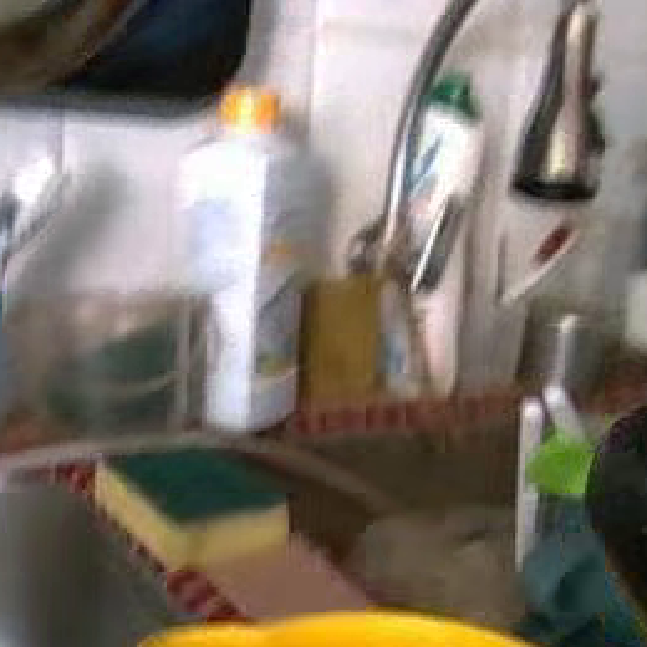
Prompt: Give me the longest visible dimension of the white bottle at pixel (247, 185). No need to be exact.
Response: 0.22 meters or so.

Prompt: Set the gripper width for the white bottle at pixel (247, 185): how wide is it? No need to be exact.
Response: My estimate is 0.09 meters.

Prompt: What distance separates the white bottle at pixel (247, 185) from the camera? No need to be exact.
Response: Roughly 0.63 meters.

